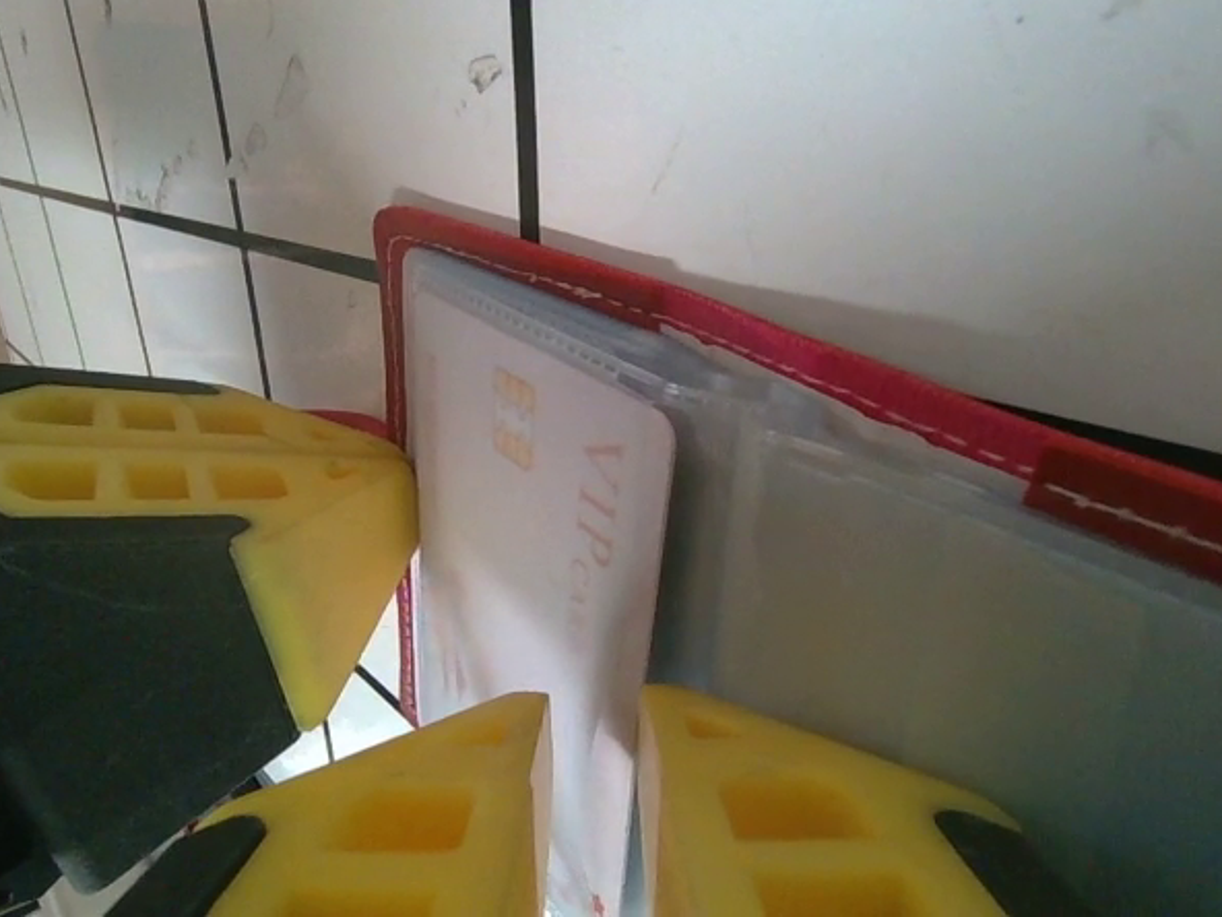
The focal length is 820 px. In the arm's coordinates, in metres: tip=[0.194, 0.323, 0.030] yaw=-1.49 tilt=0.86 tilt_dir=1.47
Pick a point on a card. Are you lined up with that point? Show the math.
Card: pixel (535, 546)
Spot straight below the gripper: (622, 713)
Error right in the image ≈ -0.018 m
Error up in the image ≈ 0.014 m
Image right, in the arm's axes = (cos(yaw), sin(yaw)) = (cos(-1.49), sin(-1.49)) = (0.081, -0.997)
Image up, in the arm's axes = (-sin(yaw), cos(yaw)) = (0.997, 0.081)
Move = error right × image right + error up × image up = -0.018 × (0.081, -0.997) + 0.014 × (0.997, 0.081) = (0.013, 0.019) m
New position = tip + move = (0.194, 0.323) + (0.013, 0.019) = (0.207, 0.342) m
Length of the move = √(0.013² + 0.019²) = 0.023 m
Lined up (within 0.02 m)? 0.023 ≥ 0.02, so no
